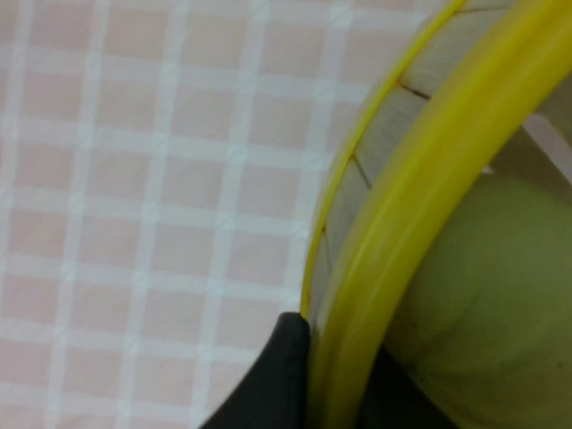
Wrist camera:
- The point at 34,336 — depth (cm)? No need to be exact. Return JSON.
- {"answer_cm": 34}
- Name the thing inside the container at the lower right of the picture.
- a smooth, rounded pale green object
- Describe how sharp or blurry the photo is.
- The photo is blurry, with soft edges throughout.
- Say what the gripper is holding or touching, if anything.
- The dark gripper appears to be gripping the yellow rim of a container.
